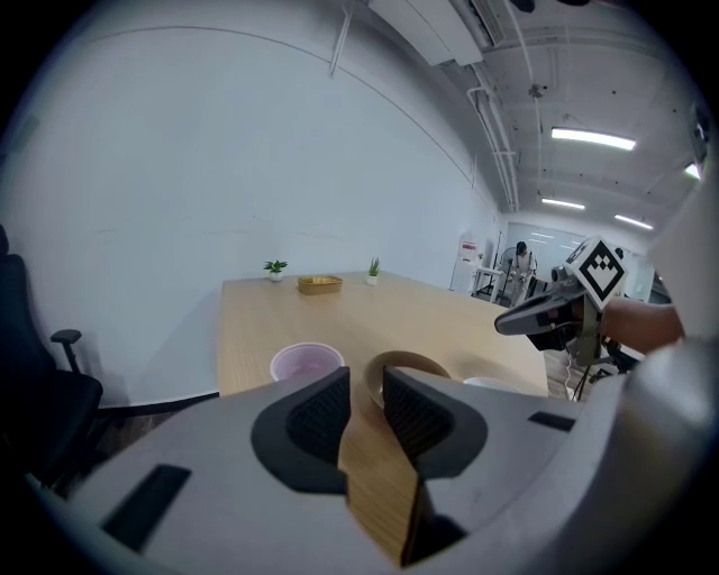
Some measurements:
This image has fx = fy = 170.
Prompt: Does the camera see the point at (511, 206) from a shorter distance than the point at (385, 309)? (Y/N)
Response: N.

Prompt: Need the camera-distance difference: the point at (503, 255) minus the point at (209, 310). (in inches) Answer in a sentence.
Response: The front-to-back separation from the point at (209, 310) back to the point at (503, 255) is 129.4 in.

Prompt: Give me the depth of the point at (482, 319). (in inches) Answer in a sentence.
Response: Relative to the camera, the point at (482, 319) sits at a depth of 20.7 in.

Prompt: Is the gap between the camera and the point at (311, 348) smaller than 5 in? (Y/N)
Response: N.

